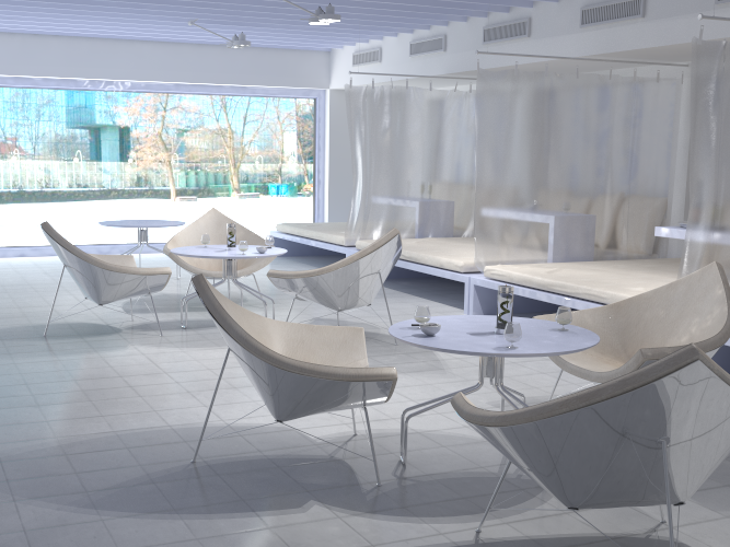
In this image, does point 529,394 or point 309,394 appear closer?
point 309,394

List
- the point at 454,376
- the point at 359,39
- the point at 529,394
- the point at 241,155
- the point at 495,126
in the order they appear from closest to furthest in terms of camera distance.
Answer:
the point at 529,394, the point at 454,376, the point at 495,126, the point at 359,39, the point at 241,155

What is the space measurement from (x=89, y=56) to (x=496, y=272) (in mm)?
5981

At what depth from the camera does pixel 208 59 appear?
11476mm

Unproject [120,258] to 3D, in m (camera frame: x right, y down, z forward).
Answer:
(-1.76, -0.11, 6.96)

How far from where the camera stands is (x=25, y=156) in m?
12.4

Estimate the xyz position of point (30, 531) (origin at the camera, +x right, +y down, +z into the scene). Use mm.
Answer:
(-1090, 838, 3089)

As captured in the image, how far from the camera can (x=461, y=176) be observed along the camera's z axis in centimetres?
988

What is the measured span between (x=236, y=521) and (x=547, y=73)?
17.3 ft

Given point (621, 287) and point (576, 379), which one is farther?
point (621, 287)

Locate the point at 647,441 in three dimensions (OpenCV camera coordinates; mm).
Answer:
(768, 458, 2652)

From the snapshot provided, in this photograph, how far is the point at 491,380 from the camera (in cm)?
392

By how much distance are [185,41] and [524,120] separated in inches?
205

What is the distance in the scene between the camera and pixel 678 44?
6.91m

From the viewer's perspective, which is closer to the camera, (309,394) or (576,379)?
(309,394)

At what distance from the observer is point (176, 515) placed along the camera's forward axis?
3.25 meters

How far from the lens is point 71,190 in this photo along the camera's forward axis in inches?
499

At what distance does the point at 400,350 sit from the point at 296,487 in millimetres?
2610

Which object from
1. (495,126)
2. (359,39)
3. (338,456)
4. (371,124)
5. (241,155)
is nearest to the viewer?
(338,456)

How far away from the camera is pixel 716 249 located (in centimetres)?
560

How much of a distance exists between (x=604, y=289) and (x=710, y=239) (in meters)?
0.85

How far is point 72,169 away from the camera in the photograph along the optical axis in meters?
12.7

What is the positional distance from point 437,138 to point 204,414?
5.82 meters
